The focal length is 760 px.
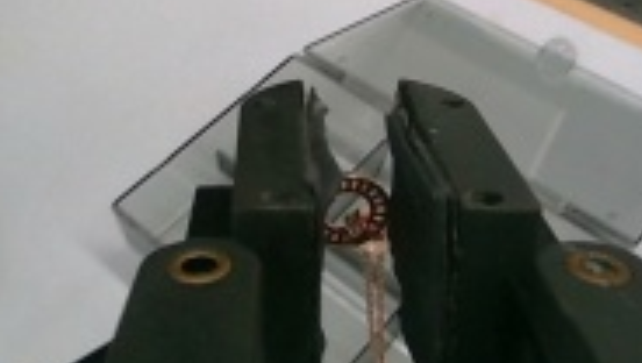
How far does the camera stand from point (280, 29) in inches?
18.19

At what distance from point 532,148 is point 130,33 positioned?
0.248 metres

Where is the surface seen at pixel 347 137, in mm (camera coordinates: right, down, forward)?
(13, -23, 396)

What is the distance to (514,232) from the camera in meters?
0.077

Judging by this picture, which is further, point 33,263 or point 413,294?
point 33,263

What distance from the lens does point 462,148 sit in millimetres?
87

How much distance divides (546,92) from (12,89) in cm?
30.6

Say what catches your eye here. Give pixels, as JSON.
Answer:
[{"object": "small ring", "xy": [354, 207]}]

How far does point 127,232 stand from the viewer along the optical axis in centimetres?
34.0

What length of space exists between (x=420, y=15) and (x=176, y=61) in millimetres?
150

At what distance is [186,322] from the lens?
6.3 centimetres

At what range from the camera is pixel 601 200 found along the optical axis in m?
0.347

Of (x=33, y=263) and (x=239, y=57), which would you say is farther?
(x=239, y=57)

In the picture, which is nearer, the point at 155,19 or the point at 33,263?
the point at 33,263

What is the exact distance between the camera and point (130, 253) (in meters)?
0.369

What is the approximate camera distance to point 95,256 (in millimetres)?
369

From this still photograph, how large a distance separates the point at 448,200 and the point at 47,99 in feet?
1.293

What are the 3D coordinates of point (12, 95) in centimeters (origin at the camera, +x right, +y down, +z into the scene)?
(-18.0, -5.0, 43.1)
